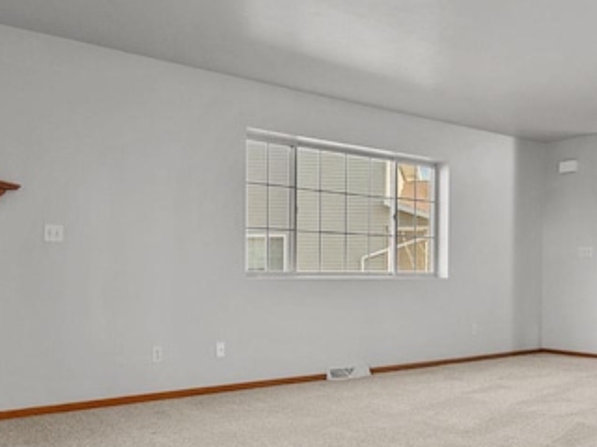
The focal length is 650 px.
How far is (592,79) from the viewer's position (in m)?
5.26

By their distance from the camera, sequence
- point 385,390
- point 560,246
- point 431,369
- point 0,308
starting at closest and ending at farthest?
point 0,308, point 385,390, point 431,369, point 560,246

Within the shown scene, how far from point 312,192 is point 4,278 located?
8.90 feet

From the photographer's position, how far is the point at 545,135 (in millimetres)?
7347

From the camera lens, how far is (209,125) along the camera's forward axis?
510 cm

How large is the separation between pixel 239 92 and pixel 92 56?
1.19 metres

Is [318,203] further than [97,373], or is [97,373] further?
[318,203]

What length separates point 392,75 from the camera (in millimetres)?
5200

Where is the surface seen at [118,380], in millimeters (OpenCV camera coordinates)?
(-1271, 1118, 4490)

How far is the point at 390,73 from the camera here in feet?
16.9

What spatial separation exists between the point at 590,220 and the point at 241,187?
4.23 meters

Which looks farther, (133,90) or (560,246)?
(560,246)

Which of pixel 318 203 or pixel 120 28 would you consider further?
pixel 318 203

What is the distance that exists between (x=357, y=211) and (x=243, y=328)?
175 cm

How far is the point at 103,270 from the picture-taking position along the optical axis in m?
4.49

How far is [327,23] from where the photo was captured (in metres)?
4.15

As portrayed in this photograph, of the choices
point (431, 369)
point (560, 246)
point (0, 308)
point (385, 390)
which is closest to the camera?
point (0, 308)

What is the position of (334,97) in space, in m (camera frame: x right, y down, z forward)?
(0.33, -1.10, 5.88)

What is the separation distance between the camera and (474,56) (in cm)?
477

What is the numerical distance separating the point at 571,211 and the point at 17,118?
5890mm

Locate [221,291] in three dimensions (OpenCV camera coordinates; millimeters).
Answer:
(-605, 541, 5039)

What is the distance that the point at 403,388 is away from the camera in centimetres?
516

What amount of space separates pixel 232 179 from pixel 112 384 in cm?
181
